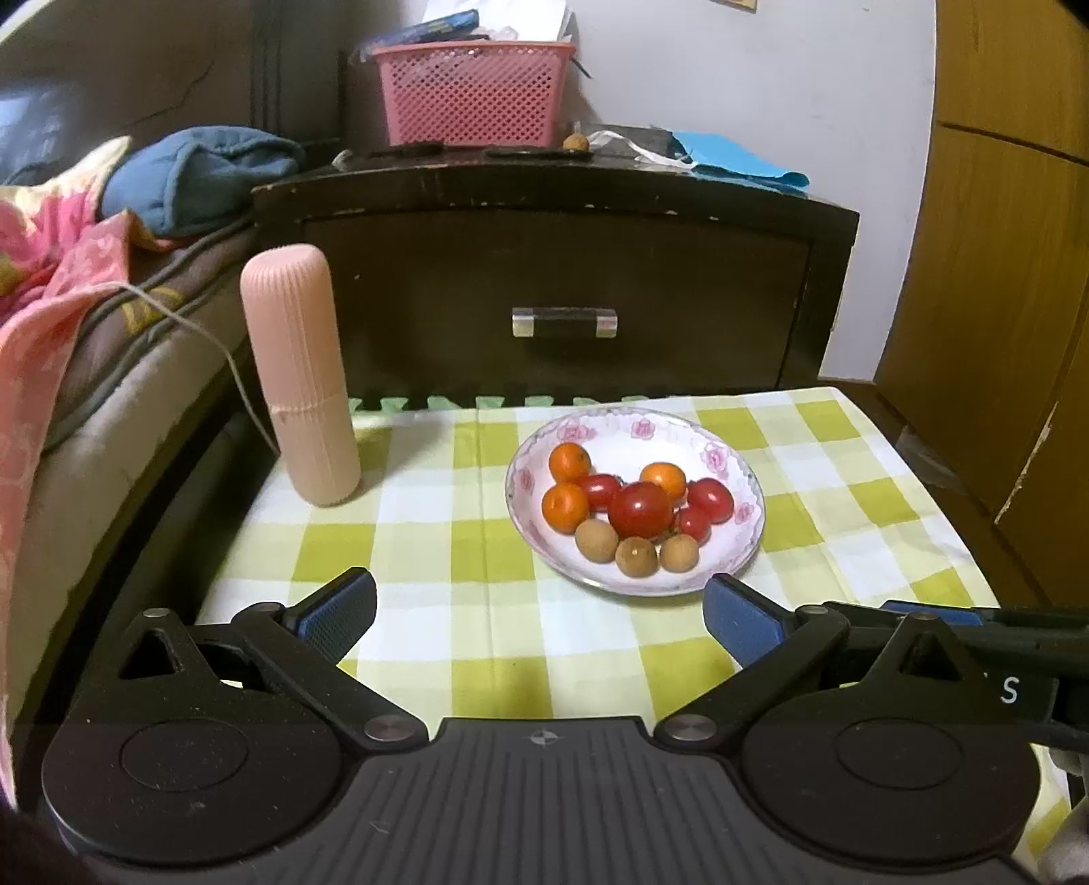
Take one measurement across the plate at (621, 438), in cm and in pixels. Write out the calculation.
Actual size ≈ 17.7 cm
Edges: (508, 471), (761, 532)
Apparent size = √((761 - 508)² + (532 - 471)²) = 260 px
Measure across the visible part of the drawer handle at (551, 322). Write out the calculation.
Actual size ≈ 8.9 cm
Edges: (511, 322), (617, 322)
Apparent size = 617 - 511 = 106 px
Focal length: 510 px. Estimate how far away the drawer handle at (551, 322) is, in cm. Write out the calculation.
Depth = focal length · actual size / apparent size = 510 · 8.9 / 106 = 42.8 cm
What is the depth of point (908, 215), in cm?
71.1
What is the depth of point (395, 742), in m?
0.058
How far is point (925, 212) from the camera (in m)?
0.676
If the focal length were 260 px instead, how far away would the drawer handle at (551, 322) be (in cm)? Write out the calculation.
Depth = focal length · actual size / apparent size = 260 · 8.9 / 106 = 21.8 cm
